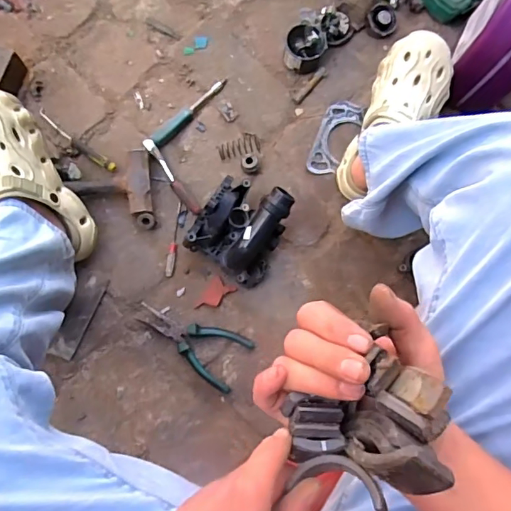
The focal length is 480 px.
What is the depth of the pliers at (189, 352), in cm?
73.4
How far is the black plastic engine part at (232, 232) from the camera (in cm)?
72.8
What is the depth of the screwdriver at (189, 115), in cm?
78.5
